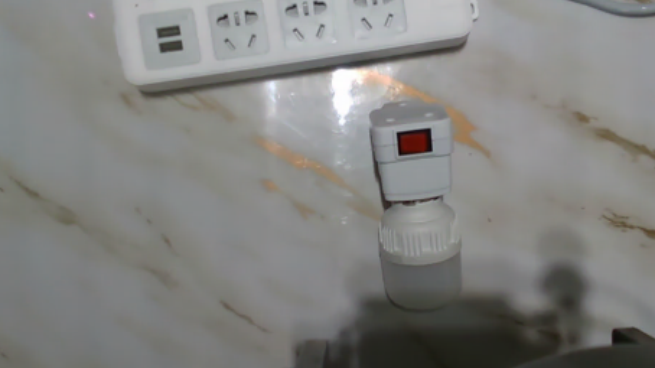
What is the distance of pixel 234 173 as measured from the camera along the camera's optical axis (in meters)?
0.429

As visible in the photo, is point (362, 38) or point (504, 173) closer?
point (362, 38)

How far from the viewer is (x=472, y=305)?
42.3 cm

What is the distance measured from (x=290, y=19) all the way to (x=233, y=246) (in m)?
0.149

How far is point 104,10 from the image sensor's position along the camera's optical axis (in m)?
0.431

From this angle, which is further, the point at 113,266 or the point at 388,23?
the point at 113,266

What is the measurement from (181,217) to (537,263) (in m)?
0.235

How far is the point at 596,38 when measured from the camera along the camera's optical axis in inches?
16.38

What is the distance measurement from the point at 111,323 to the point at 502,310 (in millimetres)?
256

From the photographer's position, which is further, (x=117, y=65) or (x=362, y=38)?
(x=117, y=65)

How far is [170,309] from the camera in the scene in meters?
0.432

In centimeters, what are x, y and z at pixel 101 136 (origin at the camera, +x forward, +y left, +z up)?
(43.2, 14.7, 3.1)

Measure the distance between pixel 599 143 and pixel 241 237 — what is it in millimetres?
241

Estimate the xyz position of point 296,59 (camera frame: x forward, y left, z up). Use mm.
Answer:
(397, 19, 75)

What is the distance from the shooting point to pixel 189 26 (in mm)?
397

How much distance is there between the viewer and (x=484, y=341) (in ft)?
1.388

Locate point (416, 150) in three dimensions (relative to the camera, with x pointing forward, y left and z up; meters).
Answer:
(0.351, -0.048, 0.018)

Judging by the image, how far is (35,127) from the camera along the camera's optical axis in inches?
17.09

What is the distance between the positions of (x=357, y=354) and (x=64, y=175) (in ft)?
0.735

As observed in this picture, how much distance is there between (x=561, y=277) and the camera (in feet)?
1.379

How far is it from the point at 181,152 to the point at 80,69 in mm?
84
